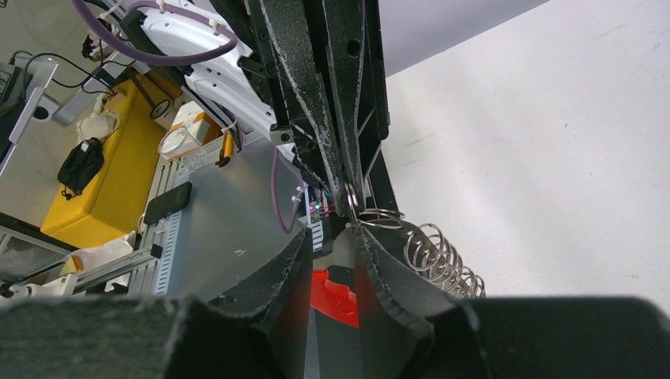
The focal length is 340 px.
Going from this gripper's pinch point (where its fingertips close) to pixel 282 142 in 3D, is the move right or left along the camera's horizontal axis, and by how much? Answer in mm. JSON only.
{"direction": "left", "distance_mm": 35}

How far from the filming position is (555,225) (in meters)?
0.431

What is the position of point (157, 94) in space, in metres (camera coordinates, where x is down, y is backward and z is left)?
(-0.806, -2.783, 1.463)

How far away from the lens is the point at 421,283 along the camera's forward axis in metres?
0.086

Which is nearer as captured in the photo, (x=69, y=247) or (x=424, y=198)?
(x=424, y=198)

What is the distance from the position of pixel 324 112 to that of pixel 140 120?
9.415 ft

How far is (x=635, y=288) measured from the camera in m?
0.363

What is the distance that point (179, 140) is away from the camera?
129.8 cm

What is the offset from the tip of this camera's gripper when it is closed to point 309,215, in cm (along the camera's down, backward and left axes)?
(2.4, -47.6, 4.7)

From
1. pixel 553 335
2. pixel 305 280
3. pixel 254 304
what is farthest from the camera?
pixel 305 280

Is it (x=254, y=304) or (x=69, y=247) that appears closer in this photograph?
(x=254, y=304)

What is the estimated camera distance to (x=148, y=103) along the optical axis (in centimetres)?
268.9

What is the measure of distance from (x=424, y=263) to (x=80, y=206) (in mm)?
2466

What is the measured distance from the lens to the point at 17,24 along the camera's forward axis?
7.767 feet

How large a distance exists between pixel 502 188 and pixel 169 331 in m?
0.524

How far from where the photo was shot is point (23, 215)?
2094 mm

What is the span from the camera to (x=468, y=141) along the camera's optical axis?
21.92 inches

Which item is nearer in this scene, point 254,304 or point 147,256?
point 254,304

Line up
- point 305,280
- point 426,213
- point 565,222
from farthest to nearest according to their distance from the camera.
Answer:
point 426,213 → point 565,222 → point 305,280

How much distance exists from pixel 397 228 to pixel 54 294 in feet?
3.090

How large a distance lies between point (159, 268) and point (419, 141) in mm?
609

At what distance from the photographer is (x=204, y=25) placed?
381 mm

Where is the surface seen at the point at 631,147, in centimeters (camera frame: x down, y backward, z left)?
(-5.9, -43.9, -38.5)

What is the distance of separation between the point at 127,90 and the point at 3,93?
98.88 inches

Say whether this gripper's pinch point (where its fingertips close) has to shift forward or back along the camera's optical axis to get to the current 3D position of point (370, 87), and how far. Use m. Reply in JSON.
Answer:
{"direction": "forward", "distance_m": 0.052}

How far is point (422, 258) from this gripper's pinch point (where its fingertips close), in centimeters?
4.2

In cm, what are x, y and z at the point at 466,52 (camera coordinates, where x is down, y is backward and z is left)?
(-27.4, -66.5, -25.7)
